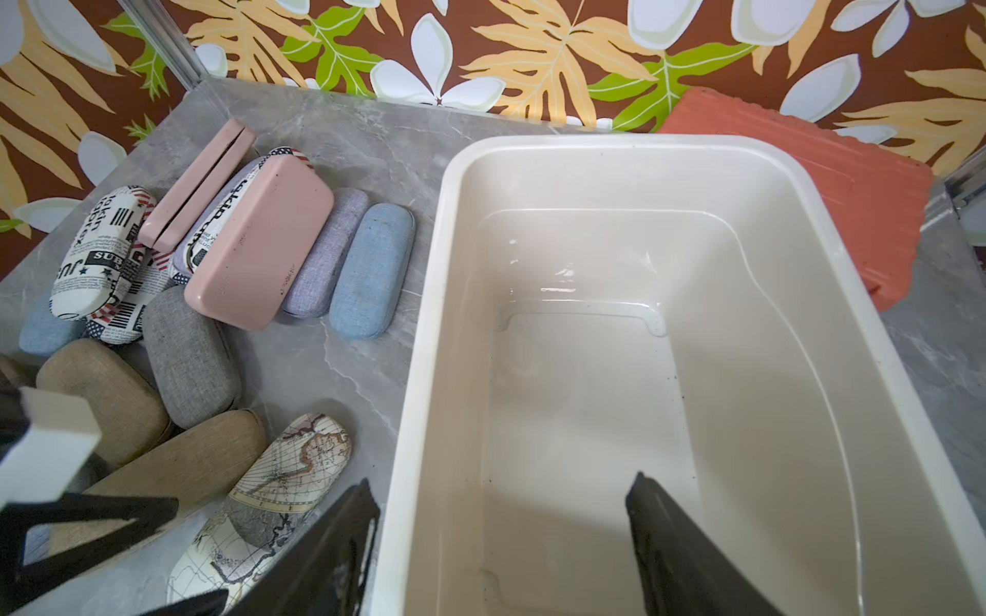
To set a sponge in the same half of the image as the part of the cream-white plastic tub at (x=648, y=324), should the robot put it in the left or right half?
right
Is the right half of the image free of the part of the cream-white plastic tub at (x=648, y=324)?
no
